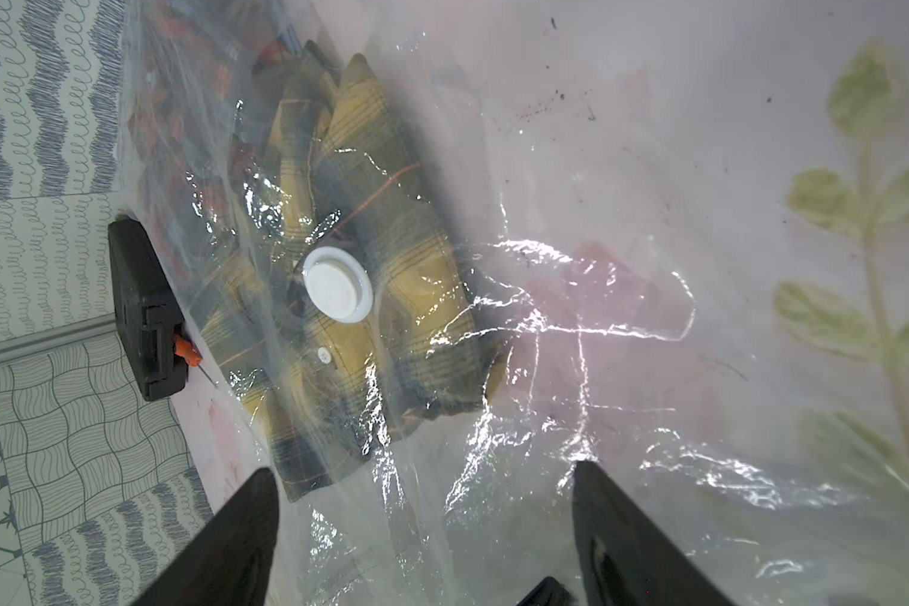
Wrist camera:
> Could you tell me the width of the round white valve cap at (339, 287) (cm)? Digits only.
5.4
